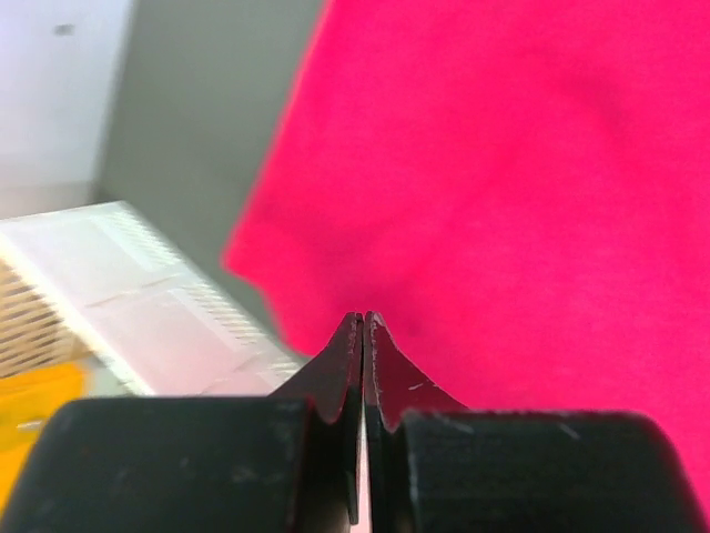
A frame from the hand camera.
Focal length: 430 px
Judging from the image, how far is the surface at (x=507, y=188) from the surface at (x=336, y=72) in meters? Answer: ~0.101 m
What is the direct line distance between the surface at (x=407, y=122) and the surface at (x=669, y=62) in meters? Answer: ~0.103 m
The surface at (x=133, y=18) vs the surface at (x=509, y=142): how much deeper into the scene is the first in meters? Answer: ~0.078 m
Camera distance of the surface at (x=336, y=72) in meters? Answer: ~0.214 m
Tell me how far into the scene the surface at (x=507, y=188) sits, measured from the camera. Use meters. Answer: ~0.196 m
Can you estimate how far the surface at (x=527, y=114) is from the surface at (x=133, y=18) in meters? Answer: ~0.246 m
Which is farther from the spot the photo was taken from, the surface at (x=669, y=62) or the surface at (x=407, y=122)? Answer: The surface at (x=407, y=122)
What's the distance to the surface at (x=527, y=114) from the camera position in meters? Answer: ~0.183 m
